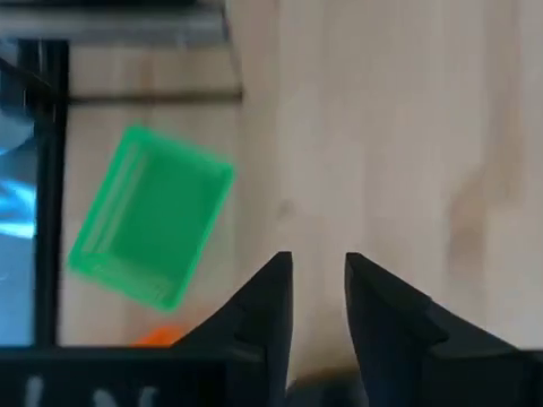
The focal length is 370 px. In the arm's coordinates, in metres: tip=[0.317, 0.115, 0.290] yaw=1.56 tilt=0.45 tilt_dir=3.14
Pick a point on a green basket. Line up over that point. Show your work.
Green basket: at (147, 226)
Going straight down, the gripper lands at: (297, 241)
Error right in the picture ~ -0.165 m
Error up in the picture ~ 0.016 m
Picture right, in the arm's axes = (cos(yaw), sin(yaw)) = (cos(1.56), sin(1.56)) = (0.011, 1.000)
Picture up, in the arm's axes = (-sin(yaw), cos(yaw)) = (-1.000, 0.011)
Move = error right * picture right + error up * picture up = -0.165 * (0.011, 1.000) + 0.016 * (-1.000, 0.011) = (-0.018, -0.165) m
Goal = tip + move = (0.317, 0.115) + (-0.018, -0.165) = (0.299, -0.050) m
Distance to move = sqrt((-0.018)**2 + (-0.165)**2) = 0.166 m
Lined up before the move (within 0.02 m)? 0.166 >= 0.02, so no
